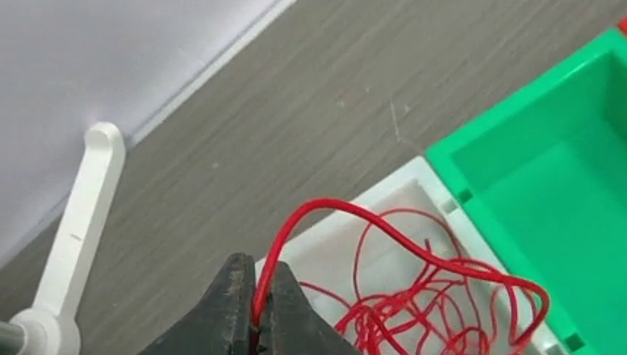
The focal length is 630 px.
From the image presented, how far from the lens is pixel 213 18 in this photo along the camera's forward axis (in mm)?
528

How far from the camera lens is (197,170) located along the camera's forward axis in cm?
50.3

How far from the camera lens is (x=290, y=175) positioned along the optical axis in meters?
0.474

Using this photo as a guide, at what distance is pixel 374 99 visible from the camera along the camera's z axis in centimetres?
47.4

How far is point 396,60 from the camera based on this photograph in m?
0.480

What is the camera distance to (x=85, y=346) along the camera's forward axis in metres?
0.476

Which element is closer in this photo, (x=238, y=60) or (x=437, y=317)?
(x=437, y=317)

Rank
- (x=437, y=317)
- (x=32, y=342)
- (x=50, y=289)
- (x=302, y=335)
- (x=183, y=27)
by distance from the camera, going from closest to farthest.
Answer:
1. (x=302, y=335)
2. (x=437, y=317)
3. (x=32, y=342)
4. (x=50, y=289)
5. (x=183, y=27)

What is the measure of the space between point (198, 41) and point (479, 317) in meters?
0.317

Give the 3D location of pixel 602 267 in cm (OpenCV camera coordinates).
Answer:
(16.7, 5.3, 37.9)

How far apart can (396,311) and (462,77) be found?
0.173m

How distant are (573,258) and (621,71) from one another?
0.111m

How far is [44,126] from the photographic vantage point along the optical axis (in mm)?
493

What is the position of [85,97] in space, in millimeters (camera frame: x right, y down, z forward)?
(-185, -65, 501)

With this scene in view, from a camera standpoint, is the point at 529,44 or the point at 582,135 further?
the point at 529,44

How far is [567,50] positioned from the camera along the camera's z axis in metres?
0.438

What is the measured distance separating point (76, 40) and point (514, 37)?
0.316 m

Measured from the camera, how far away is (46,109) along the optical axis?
0.484 m

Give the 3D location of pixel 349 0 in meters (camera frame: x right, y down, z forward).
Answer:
(0.028, -0.141, 0.515)

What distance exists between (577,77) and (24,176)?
1.375 ft

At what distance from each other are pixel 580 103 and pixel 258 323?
328 mm

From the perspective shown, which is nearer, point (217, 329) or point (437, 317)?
point (217, 329)

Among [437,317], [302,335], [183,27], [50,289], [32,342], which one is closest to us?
[302,335]
